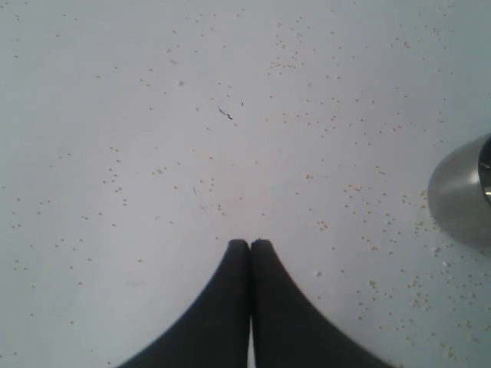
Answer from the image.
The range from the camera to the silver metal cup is 23 centimetres.
